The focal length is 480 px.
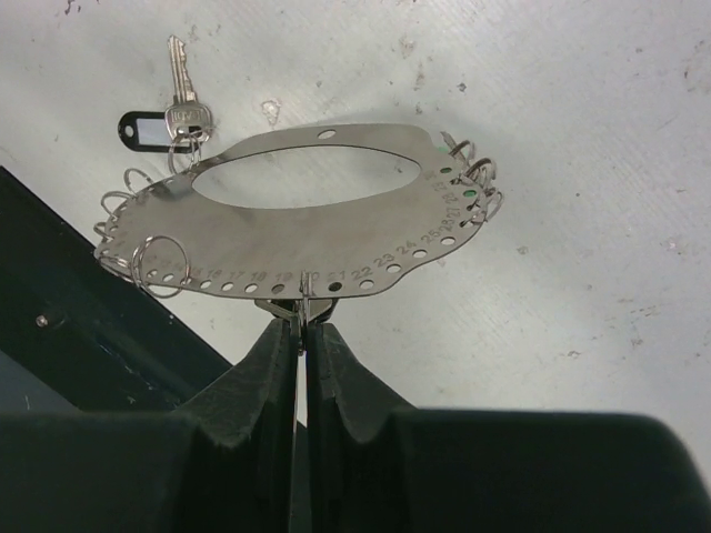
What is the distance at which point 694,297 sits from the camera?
27.8cm

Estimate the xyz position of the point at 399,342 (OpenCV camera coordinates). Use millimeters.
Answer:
(27, 48, 308)

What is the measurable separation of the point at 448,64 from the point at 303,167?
8.7 centimetres

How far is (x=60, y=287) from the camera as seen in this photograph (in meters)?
0.308

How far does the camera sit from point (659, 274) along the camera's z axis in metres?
0.273

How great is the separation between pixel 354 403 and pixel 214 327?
25.4cm

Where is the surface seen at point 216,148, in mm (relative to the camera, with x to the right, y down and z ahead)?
(-76, -65, 258)

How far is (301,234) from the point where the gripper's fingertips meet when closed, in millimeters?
35

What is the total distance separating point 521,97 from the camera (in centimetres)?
23.6

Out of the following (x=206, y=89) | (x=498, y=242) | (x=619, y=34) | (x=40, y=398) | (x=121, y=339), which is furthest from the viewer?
(x=40, y=398)

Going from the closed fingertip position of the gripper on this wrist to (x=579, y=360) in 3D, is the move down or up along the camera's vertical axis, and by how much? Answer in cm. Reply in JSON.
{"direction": "down", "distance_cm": 3.9}

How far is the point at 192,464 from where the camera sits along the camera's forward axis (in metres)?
0.031

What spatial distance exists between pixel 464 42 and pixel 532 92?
0.040m

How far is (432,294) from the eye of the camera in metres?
0.290

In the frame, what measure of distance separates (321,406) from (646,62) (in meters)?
0.230

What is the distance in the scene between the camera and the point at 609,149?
24.5 cm

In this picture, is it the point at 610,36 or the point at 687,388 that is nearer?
the point at 610,36

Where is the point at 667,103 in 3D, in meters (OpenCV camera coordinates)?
(0.143, -0.075, 0.234)

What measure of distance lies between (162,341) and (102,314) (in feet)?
0.147

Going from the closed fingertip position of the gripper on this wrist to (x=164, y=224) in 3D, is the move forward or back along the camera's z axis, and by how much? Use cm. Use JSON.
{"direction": "forward", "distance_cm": 3.6}

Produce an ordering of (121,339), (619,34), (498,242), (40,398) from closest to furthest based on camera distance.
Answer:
(619,34), (498,242), (121,339), (40,398)

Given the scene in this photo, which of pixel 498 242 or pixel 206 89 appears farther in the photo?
pixel 498 242

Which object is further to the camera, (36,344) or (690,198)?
(36,344)

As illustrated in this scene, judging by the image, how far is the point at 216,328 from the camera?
12.41 inches

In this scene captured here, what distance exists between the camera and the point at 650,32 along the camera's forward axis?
0.221m

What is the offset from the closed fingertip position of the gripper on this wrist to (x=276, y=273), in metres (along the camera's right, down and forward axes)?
(-0.009, -0.016, 0.006)

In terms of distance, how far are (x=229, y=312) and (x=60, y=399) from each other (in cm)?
17.5
